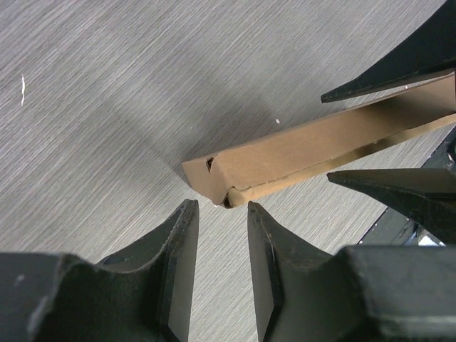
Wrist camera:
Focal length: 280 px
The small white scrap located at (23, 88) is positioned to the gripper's left.
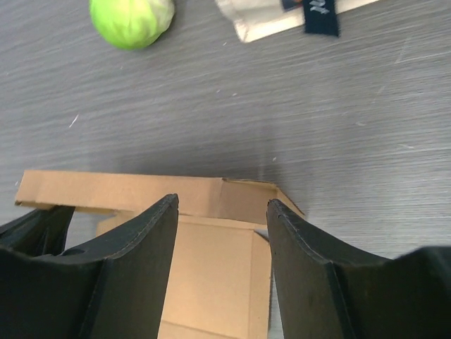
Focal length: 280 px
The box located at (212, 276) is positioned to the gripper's left.
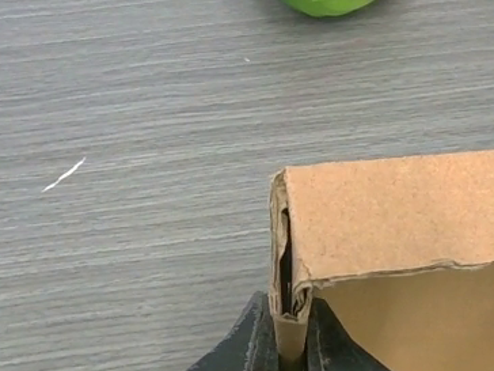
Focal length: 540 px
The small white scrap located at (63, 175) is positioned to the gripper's left.
